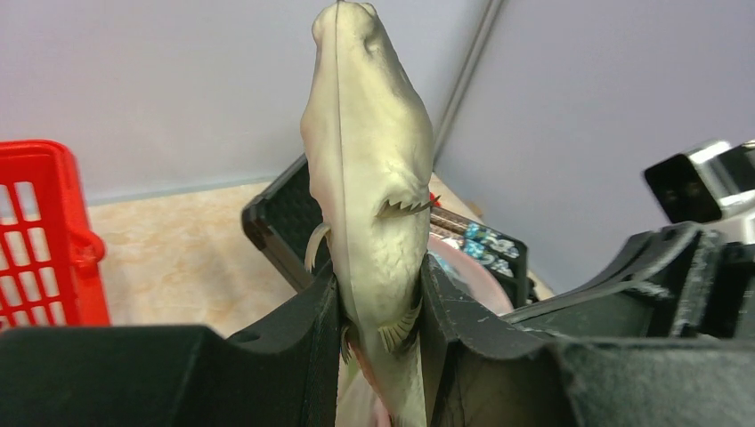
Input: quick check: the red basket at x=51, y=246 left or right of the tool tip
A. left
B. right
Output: A.
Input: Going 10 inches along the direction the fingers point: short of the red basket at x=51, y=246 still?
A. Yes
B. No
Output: B.
